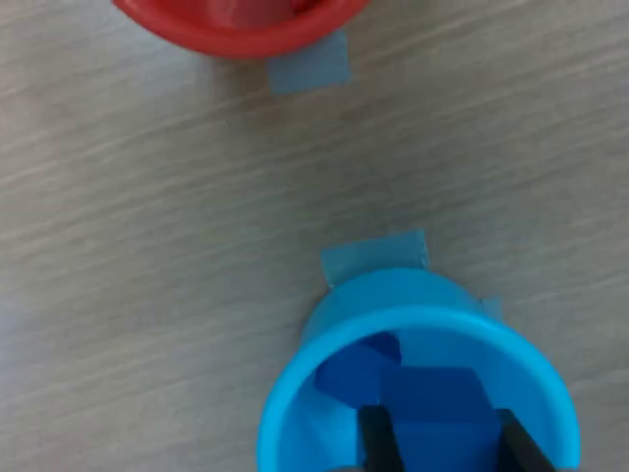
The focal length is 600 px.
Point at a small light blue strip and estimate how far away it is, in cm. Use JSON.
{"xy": [319, 64], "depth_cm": 23.2}
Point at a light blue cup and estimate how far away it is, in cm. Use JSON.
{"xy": [385, 305], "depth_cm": 18.6}
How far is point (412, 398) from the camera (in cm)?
15.1
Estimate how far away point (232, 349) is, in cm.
26.3
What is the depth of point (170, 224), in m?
0.25
